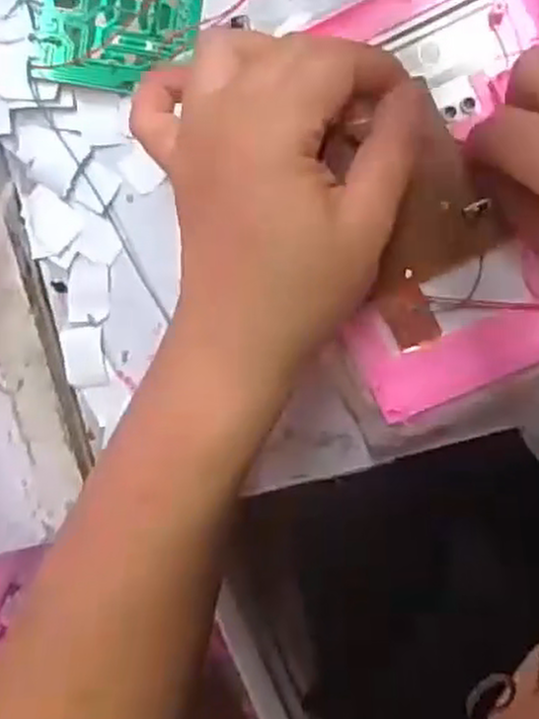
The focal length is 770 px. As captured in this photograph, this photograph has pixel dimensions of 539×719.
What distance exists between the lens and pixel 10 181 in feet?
1.195

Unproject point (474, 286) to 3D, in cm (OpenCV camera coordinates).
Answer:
(8.6, -3.2, 31.9)

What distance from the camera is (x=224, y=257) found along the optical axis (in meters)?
0.255

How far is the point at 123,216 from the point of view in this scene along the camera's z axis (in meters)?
0.368

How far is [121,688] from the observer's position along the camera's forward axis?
0.298 m

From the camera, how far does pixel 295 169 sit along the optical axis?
0.790ft

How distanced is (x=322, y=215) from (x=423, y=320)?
97 mm

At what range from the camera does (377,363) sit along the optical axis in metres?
0.336

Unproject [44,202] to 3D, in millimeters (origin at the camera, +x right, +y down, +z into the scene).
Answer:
(-107, -77, 370)

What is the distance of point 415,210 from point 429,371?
71mm

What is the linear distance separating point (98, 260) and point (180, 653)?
0.171m

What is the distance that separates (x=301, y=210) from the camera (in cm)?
24.5

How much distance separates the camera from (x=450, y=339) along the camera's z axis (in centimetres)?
32.8

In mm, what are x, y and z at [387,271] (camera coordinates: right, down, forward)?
(49, -39, 318)

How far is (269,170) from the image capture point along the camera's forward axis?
24.1cm
